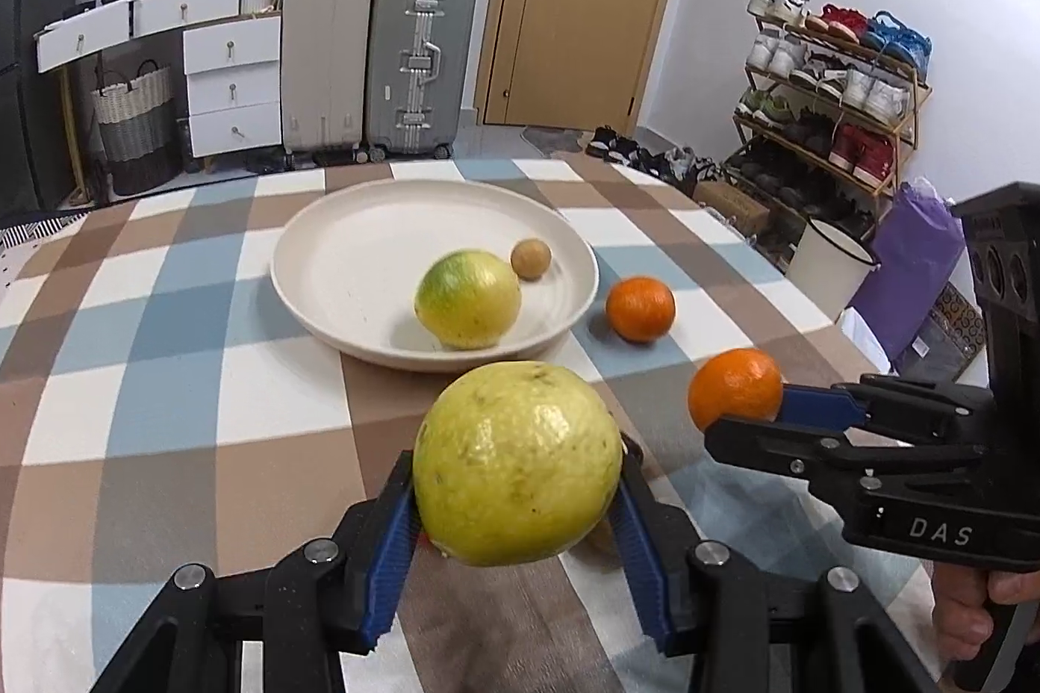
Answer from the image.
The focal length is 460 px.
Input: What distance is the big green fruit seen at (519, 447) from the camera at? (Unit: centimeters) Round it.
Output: roughly 10 centimeters
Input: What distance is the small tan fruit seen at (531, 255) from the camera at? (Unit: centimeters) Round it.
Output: roughly 32 centimeters
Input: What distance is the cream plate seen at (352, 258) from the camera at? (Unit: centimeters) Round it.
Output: roughly 32 centimeters
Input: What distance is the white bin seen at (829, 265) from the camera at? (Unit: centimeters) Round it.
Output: roughly 116 centimeters
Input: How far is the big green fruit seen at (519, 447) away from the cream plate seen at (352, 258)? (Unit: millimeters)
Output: roughly 266 millimeters
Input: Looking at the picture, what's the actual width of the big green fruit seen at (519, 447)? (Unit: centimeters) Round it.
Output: roughly 5 centimeters
